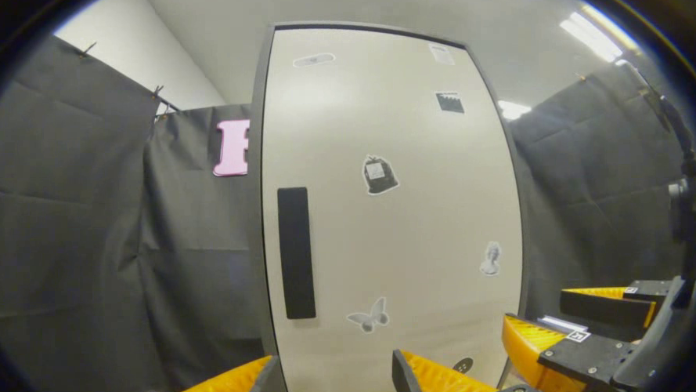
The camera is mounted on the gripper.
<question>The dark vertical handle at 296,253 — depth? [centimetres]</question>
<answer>24.9</answer>
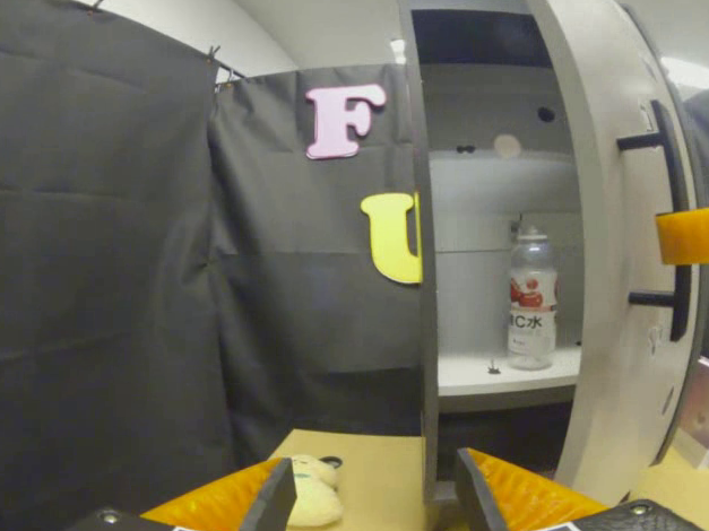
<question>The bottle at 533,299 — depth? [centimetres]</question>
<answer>43.1</answer>
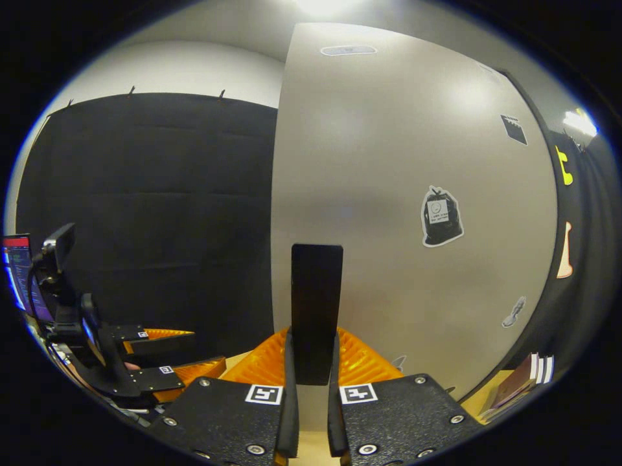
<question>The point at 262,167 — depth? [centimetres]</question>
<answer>102.8</answer>
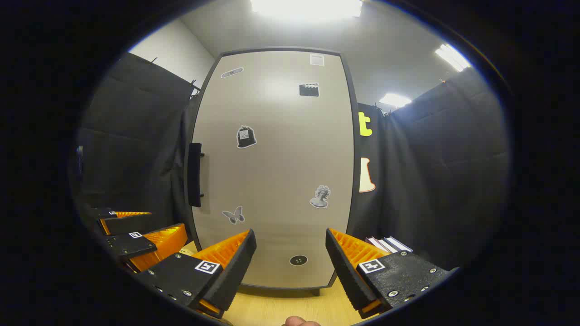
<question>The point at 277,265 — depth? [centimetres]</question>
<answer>27.8</answer>
